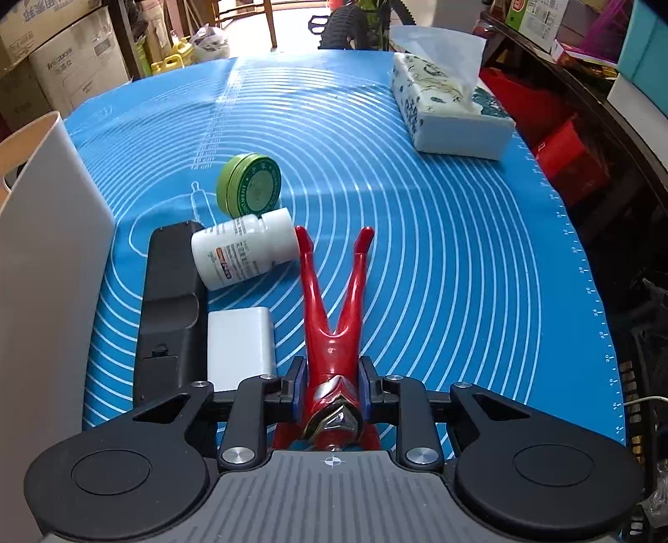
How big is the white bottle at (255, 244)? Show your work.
True size ≈ 6.0 cm
Edges: (195, 264), (294, 232)
Size in the image = √((294 − 195)² + (264 − 232)²) = 104 px
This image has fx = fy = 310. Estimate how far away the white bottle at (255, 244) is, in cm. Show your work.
Distance = focal length × true size ÷ size in the image = 310 × 6.0 ÷ 104 = 17.9 cm
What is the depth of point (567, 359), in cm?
17.2
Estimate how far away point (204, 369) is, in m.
0.163
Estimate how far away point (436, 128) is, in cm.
22.4
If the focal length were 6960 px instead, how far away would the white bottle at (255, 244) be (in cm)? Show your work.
Distance = focal length × true size ÷ size in the image = 6960 × 6.0 ÷ 104 = 401.5 cm
